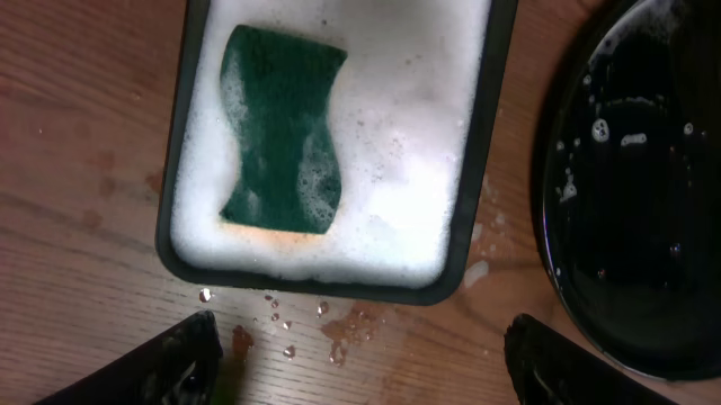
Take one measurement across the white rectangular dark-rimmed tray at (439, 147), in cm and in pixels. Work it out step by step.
Physical span: about 21.4 cm
Edges: (172, 124), (487, 154)
Span in the image = sqrt((487 - 172)^2 + (154 - 124)^2) = 316 px
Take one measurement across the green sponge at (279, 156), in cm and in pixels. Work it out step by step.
Physical span: about 12.0 cm
Edges: (277, 229), (284, 34)
Span in the image = sqrt((284 - 277)^2 + (229 - 34)^2) = 195 px
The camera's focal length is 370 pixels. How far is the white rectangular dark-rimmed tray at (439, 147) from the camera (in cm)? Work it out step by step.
Distance = focal length * physical span / span in the image = 370 * 21.4 / 316 = 25.1 cm
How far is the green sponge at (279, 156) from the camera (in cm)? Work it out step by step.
Distance = focal length * physical span / span in the image = 370 * 12.0 / 195 = 22.8 cm
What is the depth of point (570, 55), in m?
0.282
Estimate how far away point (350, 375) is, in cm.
27.9
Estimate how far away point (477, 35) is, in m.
0.247
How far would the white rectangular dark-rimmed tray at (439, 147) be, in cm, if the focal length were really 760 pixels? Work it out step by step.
Distance = focal length * physical span / span in the image = 760 * 21.4 / 316 = 51.5 cm
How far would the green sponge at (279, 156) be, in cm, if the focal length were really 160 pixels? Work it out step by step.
Distance = focal length * physical span / span in the image = 160 * 12.0 / 195 = 9.8 cm
